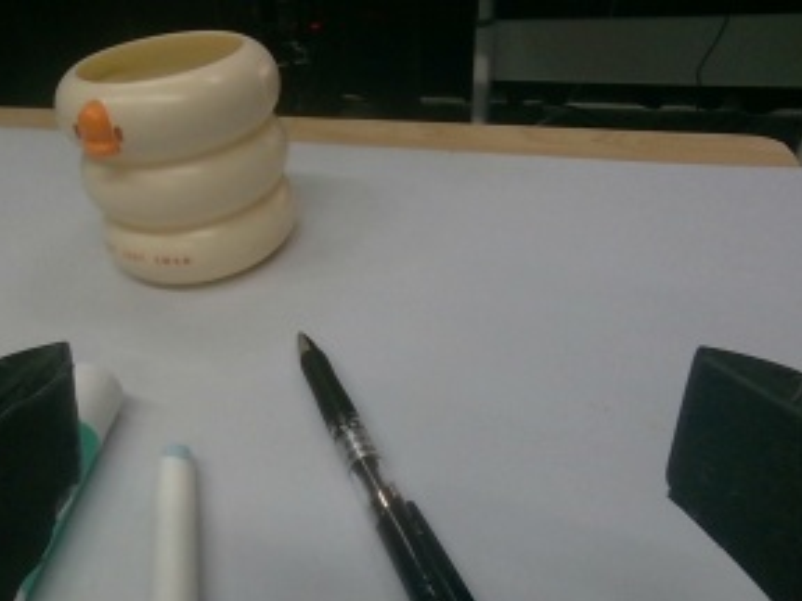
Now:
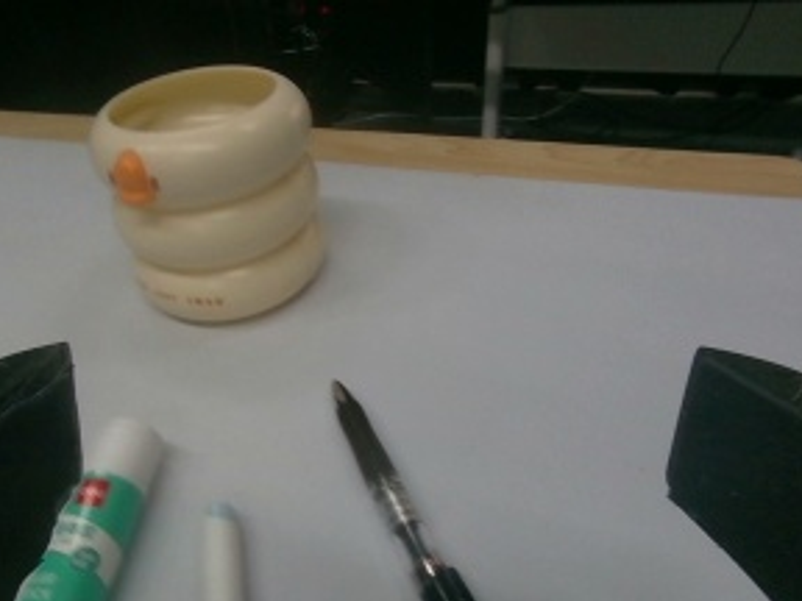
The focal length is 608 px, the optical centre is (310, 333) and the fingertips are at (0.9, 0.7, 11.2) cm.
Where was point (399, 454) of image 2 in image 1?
[363, 402]
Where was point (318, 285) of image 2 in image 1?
[289, 250]
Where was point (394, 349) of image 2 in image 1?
[362, 308]
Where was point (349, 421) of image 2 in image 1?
[312, 368]
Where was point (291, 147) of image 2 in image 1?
[258, 105]
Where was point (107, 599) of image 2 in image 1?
[56, 538]
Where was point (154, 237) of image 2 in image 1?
[120, 193]
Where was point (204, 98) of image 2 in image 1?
[174, 63]
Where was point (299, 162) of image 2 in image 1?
[267, 122]
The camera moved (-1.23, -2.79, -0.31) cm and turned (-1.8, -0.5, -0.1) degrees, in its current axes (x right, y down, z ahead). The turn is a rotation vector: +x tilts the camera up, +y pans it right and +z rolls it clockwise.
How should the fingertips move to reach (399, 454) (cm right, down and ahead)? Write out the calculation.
Match in image 1: (363, 402)
Lens distortion: small
Corrected for the turn = (363, 402) rotated by (1.8, 0.5, 0.1) degrees = (368, 383)
Parallax in y = 383 − 454 = -71 px
Pixels from centre = 383 − 333 = 50 px
Depth = (focal length × move down − pixels from centre × move ahead) / parallax = (608 × (-2.79) − 50 × (-0.31)) / (-71) = (-1696.32 − (-15.5)) / (-71) = -1680.82 / (-71) = 23.7 cm
Right of the camera = (x − centre x) × depth / focal length = (399 − 310) × 23.7 / 608 = 3.5 cm
Down from the camera = (y − centre y) × depth / focal length = (454 − 333) × 23.7 / 608 = 4.7 cm
From the fingertips = (right, down, depth) − fingertips = (3.5, 4.7, 23.7) − (0.9, 0.7, 11.2) = (2.6, 4.0, 12.5) cm
Between the fingers? no
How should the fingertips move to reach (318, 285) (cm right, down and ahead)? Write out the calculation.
Match in image 1: (289, 250)
Lens distortion: small
Corrected for the turn = (289, 250) rotated by (1.8, 0.5, 0.1) degrees = (294, 230)
Parallax in y = 230 − 285 = -55 px
Pixels from centre = 230 − 333 = -103 px
Depth = (focal length × move down − pixels from centre × move ahead) / parallax = (608 × (-2.79) − (-103) × (-0.31)) / (-55) = (-1696.32 − 31.93) / (-55) = -1728.25 / (-55) = 31.4 cm
Right of the camera = (x − centre x) × depth / focal length = (318 − 310) × 31.4 / 608 = 0.4 cm
Down from the camera = (y − centre y) × depth / focal length = (285 − 333) × 31.4 / 608 = -2.5 cm
From the fingertips = (right, down, depth) − fingertips = (0.4, -2.5, 31.4) − (0.9, 0.7, 11.2) = (-0.5, -3.2, 20.2) cm
Between the fingers? no
